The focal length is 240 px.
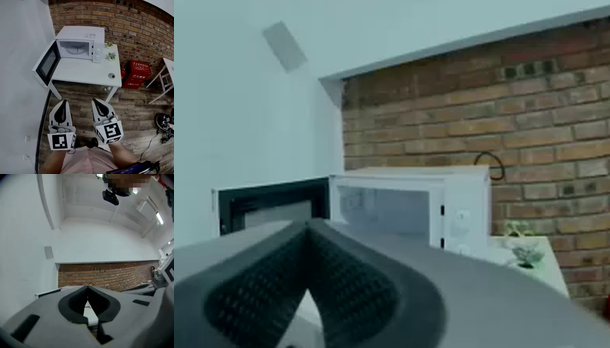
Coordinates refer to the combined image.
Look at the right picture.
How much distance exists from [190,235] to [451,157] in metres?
0.955

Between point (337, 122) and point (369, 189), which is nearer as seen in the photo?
point (369, 189)

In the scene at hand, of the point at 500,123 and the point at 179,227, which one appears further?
the point at 500,123

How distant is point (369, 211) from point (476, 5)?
0.816 meters

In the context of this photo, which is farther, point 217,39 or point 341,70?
point 341,70

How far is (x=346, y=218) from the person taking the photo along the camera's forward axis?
82.1 cm

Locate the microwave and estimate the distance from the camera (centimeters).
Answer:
(417, 205), 89.4 centimeters

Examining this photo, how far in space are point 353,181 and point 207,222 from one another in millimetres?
528

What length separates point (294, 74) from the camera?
935 millimetres

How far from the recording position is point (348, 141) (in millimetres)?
1092

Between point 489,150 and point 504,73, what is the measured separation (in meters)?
0.276

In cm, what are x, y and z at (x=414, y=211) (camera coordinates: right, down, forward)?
(8.1, 13.3, 90.0)

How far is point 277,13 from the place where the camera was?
74.9 centimetres

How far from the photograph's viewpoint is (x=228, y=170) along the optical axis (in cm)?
73.3

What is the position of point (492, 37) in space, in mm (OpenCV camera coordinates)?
(362, -422, 729)

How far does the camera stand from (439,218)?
0.602m

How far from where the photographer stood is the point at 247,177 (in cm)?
81.0

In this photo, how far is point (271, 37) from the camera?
0.806 metres
